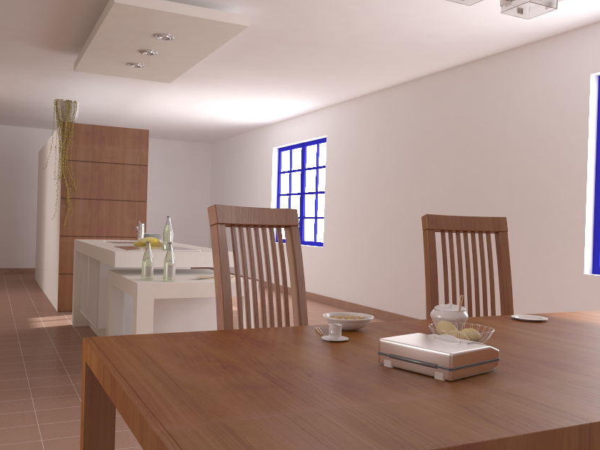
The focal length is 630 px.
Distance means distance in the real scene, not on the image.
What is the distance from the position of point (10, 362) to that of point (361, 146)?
4.38 metres

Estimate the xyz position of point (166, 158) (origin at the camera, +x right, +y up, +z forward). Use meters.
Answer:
(-2.50, 1.25, 11.94)

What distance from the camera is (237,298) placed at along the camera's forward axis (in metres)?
1.83

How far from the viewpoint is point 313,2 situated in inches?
168

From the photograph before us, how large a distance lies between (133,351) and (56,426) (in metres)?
2.05

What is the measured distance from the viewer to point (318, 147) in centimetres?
851

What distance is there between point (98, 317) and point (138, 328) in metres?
1.49

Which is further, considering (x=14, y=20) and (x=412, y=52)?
(x=412, y=52)

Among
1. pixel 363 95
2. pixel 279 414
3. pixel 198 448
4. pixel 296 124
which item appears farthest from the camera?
pixel 296 124

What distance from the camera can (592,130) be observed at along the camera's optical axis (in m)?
4.52

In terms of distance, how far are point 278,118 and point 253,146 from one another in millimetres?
1315

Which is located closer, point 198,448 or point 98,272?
point 198,448

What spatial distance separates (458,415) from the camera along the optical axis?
0.93 m

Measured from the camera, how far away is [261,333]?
1.57 m

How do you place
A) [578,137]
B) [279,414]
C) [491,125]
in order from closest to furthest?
1. [279,414]
2. [578,137]
3. [491,125]

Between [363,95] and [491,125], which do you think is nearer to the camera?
[491,125]

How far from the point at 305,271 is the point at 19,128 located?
5803 mm

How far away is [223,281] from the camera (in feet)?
5.83

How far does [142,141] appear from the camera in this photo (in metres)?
7.06

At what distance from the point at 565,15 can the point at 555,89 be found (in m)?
0.62

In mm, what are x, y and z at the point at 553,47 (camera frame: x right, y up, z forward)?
(1936, 1357, 4810)

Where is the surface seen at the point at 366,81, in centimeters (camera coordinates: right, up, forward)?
(68, 148, 653)

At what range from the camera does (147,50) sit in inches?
200
